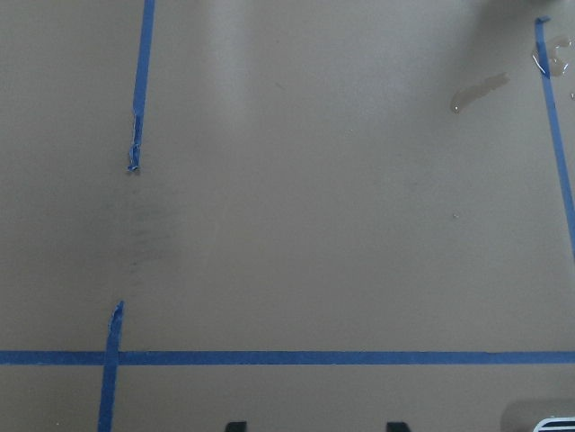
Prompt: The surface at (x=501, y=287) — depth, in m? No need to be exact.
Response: 0.36 m

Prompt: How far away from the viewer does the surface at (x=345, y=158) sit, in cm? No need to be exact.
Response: 38 cm

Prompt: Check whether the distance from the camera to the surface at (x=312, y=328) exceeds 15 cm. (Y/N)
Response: Y

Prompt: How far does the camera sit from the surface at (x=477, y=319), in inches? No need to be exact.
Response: 14 in

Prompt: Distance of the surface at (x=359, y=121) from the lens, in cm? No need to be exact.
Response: 39 cm

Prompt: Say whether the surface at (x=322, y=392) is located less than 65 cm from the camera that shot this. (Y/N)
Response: Y

